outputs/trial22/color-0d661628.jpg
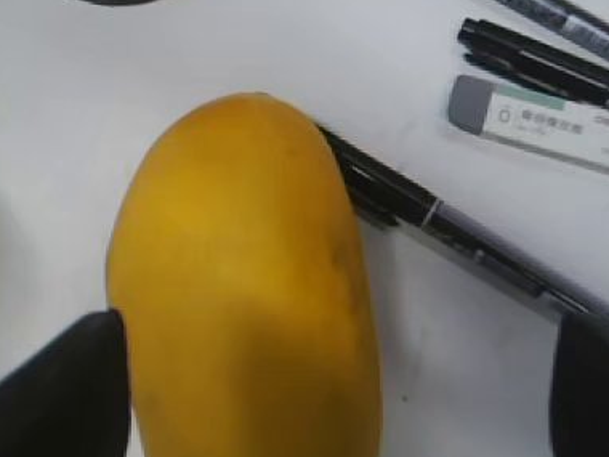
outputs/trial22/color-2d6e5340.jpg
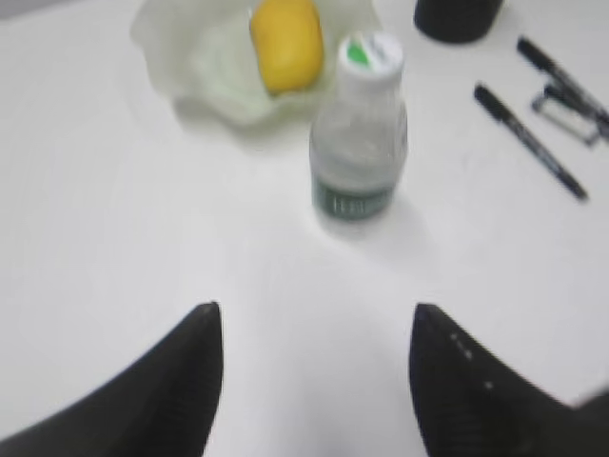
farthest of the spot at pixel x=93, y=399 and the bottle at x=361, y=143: bottle at x=361, y=143
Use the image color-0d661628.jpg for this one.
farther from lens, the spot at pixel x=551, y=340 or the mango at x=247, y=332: spot at pixel x=551, y=340
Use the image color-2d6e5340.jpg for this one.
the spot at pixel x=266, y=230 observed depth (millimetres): 353
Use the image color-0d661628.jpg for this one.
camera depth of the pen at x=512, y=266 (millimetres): 225
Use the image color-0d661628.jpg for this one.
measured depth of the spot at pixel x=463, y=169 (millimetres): 235
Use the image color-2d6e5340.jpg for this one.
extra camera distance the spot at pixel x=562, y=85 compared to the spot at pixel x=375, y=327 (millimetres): 95
